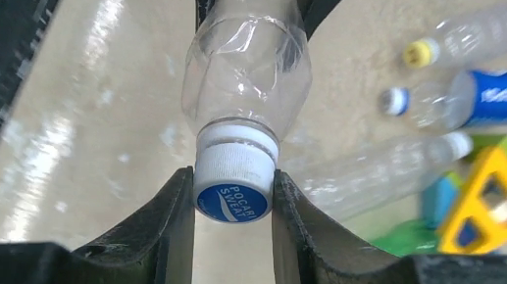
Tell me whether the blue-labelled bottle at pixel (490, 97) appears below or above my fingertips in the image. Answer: The blue-labelled bottle at pixel (490, 97) appears above the fingertips in the image.
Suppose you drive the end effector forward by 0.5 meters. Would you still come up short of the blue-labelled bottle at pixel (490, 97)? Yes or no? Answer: no
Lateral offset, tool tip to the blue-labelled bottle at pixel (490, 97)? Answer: 27.7 centimeters right, roughly.
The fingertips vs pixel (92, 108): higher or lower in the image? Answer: In the image, the fingertips appear lower than pixel (92, 108).
